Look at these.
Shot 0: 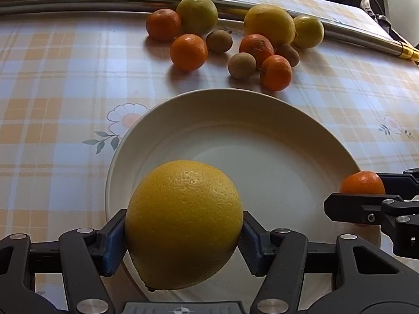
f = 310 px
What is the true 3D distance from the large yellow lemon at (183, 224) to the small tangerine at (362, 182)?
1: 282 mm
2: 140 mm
2: 140 mm
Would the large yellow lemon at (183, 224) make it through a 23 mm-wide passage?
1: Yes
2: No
2: No
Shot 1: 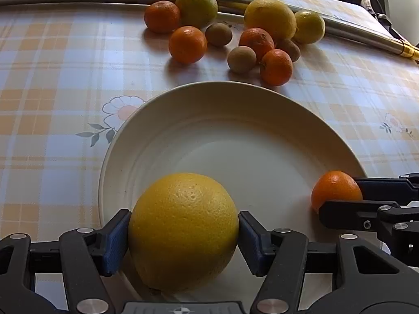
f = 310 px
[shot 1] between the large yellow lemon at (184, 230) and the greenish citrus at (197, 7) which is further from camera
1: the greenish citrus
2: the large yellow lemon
1: the greenish citrus
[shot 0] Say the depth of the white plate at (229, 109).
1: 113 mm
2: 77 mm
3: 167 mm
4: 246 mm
4: 246 mm
